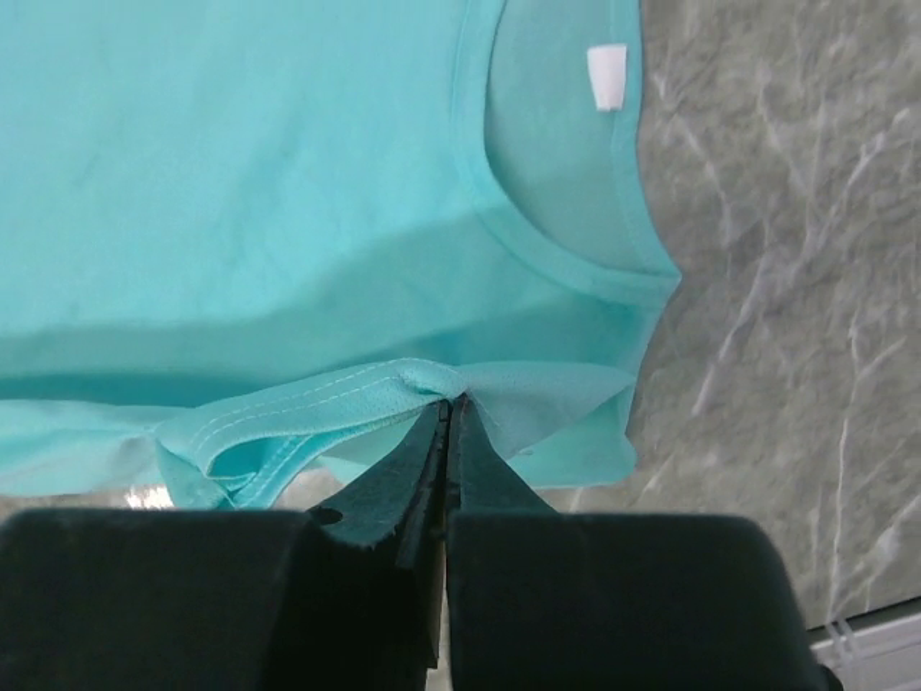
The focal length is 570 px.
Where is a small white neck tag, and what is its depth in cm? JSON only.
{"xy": [606, 58], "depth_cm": 24.6}
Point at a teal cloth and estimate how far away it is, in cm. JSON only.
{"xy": [295, 222], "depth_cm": 25.4}
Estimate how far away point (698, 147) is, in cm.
25.5
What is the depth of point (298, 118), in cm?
24.6
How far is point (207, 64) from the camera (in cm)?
24.1
